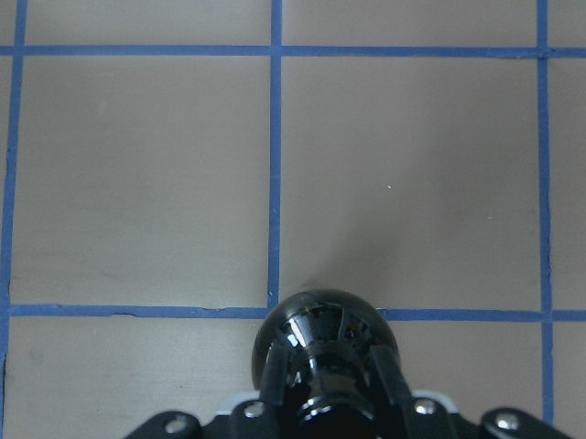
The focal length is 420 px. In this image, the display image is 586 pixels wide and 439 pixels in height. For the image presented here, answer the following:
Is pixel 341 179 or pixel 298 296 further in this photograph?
pixel 341 179

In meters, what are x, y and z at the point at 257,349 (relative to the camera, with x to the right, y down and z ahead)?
(-0.019, 0.064, 0.207)

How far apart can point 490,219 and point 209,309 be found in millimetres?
265

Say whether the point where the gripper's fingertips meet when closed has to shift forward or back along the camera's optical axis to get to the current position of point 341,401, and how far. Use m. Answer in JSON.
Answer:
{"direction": "back", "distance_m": 0.039}

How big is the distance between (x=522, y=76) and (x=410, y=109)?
0.353 ft

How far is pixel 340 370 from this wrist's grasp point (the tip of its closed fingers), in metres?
0.01

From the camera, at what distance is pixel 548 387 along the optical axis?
1.213 feet

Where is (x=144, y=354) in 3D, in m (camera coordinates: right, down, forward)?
(-0.136, 0.121, 0.377)

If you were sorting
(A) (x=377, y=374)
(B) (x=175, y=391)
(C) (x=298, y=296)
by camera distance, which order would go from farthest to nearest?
(B) (x=175, y=391)
(C) (x=298, y=296)
(A) (x=377, y=374)

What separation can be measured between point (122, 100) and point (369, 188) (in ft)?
0.80

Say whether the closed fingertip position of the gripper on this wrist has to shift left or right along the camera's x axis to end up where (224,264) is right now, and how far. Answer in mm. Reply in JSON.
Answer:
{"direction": "left", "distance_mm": 77}

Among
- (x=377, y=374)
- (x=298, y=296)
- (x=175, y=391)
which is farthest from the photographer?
(x=175, y=391)

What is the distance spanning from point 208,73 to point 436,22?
8.54 inches

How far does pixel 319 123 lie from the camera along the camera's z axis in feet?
1.27

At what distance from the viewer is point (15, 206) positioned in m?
0.39

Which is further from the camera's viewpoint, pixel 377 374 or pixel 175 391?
pixel 175 391

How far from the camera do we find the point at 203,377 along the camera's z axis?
14.75 inches

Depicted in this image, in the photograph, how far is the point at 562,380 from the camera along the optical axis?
0.37 m

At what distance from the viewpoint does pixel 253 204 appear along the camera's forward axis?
1.261ft

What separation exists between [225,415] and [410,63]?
359mm

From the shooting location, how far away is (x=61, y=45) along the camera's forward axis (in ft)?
1.30

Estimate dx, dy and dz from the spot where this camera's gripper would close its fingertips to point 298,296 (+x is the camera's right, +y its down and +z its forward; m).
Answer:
(-0.011, -0.020, 0.051)

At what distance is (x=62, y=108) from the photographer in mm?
392

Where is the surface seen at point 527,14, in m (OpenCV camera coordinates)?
(0.215, -0.190, 0.392)

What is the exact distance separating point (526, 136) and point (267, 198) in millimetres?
242

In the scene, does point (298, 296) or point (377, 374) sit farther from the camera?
point (298, 296)

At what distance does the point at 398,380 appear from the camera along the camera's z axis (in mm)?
132
